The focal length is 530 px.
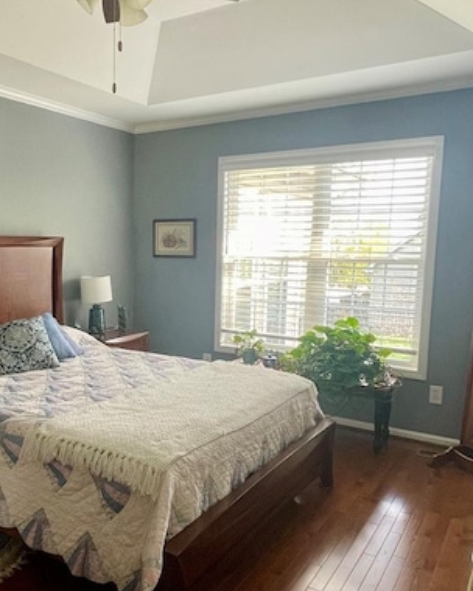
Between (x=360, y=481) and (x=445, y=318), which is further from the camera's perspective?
(x=445, y=318)

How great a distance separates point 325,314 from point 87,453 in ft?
9.68

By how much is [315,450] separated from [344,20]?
96.5 inches

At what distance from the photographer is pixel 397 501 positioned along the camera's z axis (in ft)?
10.5

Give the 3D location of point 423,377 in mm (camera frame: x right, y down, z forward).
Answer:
(1355, 639, 4211)

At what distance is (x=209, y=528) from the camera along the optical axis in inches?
75.5

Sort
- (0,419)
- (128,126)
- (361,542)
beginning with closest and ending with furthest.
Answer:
(0,419)
(361,542)
(128,126)

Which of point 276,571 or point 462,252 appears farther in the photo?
point 462,252

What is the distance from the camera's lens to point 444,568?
8.30ft

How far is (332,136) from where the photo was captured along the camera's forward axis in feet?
14.7

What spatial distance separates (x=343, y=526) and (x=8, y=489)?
1750mm

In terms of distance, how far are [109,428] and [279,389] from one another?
111 cm

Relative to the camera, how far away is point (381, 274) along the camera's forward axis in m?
4.34

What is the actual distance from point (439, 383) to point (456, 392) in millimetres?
127

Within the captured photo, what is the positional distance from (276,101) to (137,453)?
3.37 meters

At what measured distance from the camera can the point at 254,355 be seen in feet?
15.0

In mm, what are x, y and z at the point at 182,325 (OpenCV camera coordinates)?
(-554, 315, 5160)

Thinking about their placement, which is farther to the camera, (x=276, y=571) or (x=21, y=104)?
(x=21, y=104)

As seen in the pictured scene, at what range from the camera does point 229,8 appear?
3459 millimetres

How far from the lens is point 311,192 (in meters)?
4.58

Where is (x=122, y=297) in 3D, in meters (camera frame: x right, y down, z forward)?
(-1.16, 0.04, 5.18)

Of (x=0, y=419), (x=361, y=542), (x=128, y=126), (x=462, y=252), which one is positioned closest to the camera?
(x=0, y=419)

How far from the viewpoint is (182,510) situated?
1.87 meters
